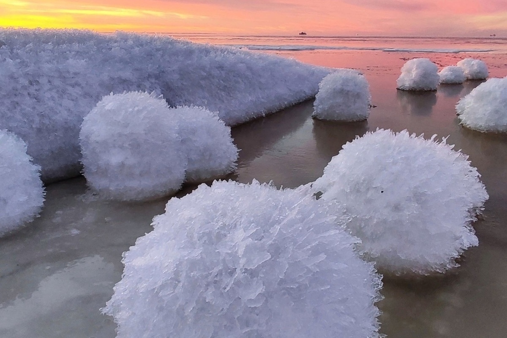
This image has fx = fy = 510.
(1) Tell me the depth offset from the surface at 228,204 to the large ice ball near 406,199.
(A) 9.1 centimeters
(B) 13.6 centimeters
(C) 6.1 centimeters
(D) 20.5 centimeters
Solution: D
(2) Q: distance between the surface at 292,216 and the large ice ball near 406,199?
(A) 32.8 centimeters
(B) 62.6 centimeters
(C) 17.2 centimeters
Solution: A
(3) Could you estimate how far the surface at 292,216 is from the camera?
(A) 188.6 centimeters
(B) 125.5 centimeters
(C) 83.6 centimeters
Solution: C
